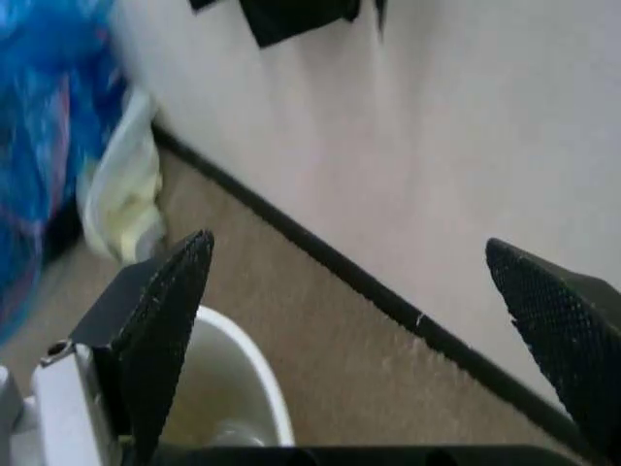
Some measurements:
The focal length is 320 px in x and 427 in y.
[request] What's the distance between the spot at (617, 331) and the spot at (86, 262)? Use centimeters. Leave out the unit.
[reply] 83.0
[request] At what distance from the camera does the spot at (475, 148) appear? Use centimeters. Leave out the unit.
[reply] 30.4
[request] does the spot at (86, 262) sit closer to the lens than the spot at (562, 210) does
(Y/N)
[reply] N
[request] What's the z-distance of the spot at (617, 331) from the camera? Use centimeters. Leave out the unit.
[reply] 6.9
